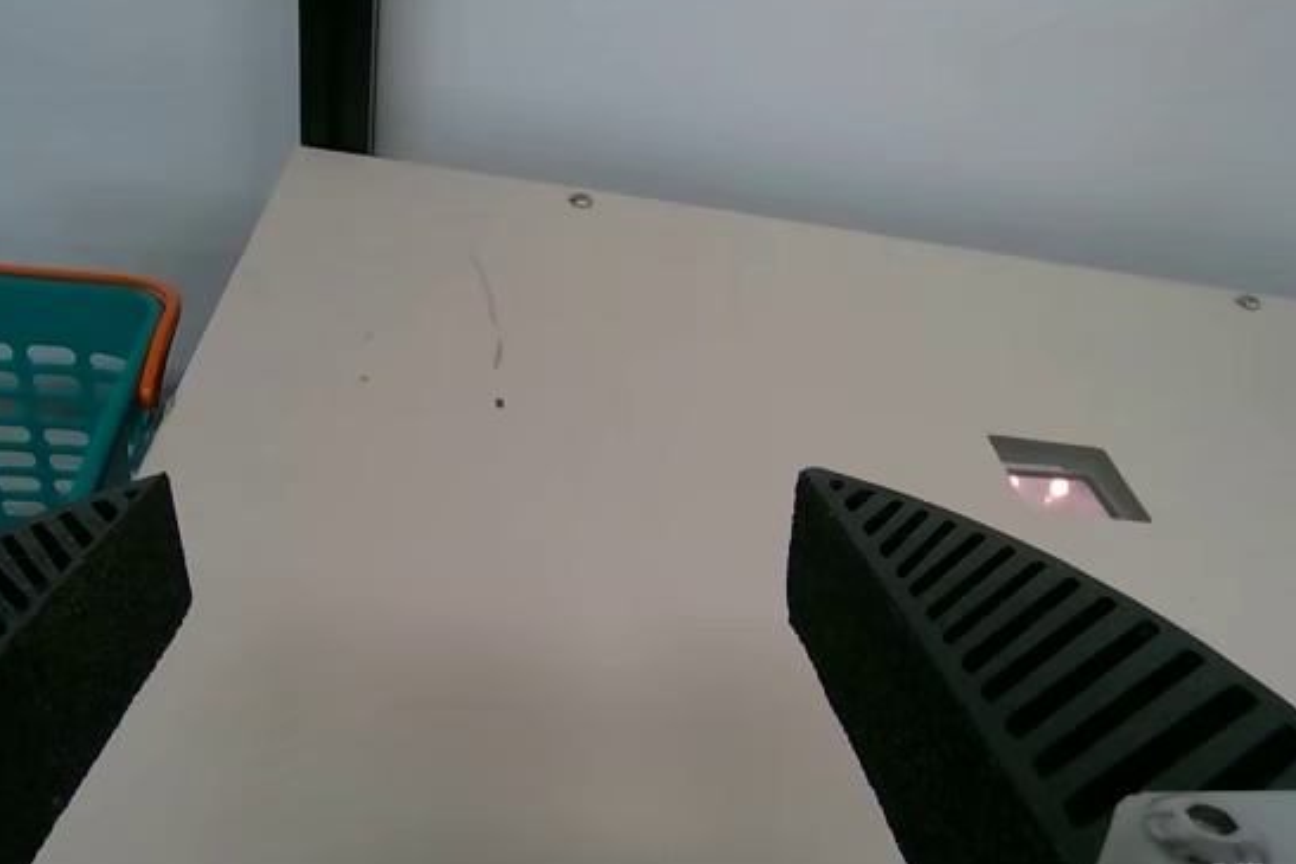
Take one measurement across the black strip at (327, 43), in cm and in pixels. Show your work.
Real span ≈ 4.0 cm
Edge pixels: (302, 43), (375, 43)
Span in pixels = 375 − 302 = 73 px
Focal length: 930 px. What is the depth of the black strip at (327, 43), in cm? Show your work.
Depth = focal length × real span ÷ span in pixels = 930 × 4.0 ÷ 73 = 51.0 cm
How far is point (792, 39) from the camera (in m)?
0.55
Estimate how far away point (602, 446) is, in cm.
38.1
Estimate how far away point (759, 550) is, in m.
0.35
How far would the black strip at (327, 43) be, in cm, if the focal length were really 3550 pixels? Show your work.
Depth = focal length × real span ÷ span in pixels = 3550 × 4.0 ÷ 73 = 194.5 cm
